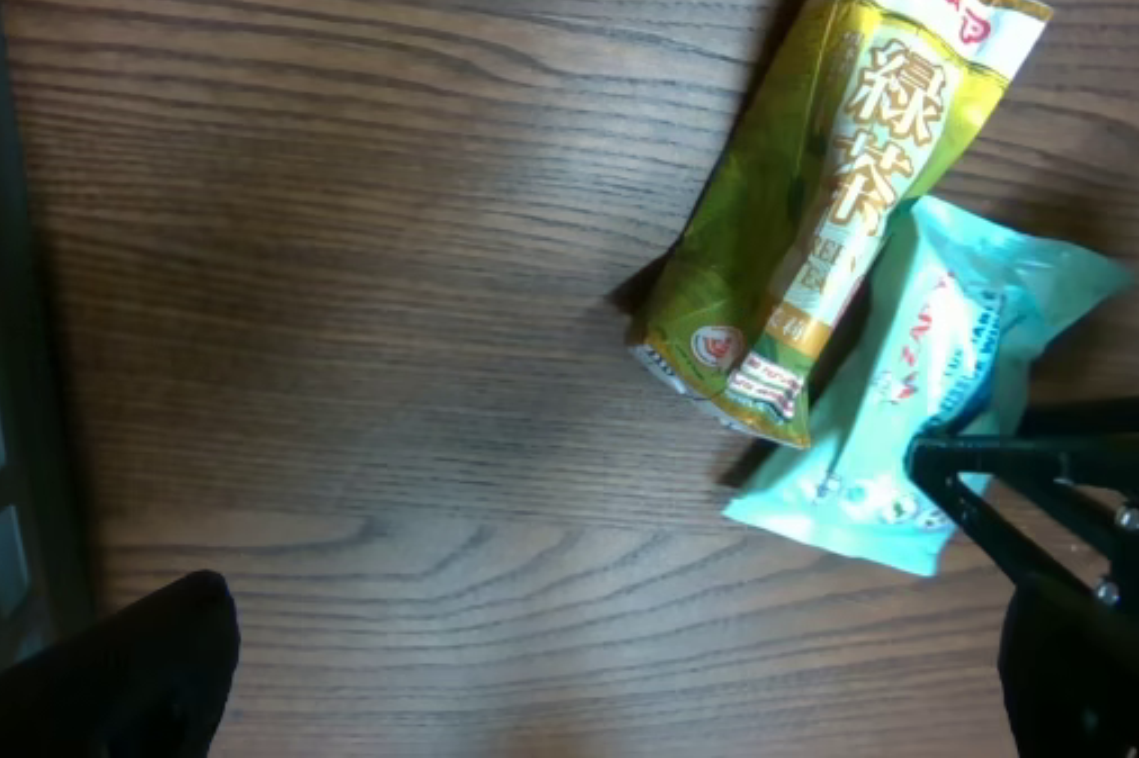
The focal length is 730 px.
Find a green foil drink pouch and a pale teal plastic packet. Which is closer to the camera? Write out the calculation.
Green foil drink pouch: at (910, 39), depth ~ 17.2 cm
Pale teal plastic packet: at (980, 286), depth ~ 21.5 cm
Depths: 17.2 < 21.5
Answer: green foil drink pouch
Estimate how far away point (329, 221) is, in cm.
22.0
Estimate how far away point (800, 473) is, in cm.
23.7
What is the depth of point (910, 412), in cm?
22.3
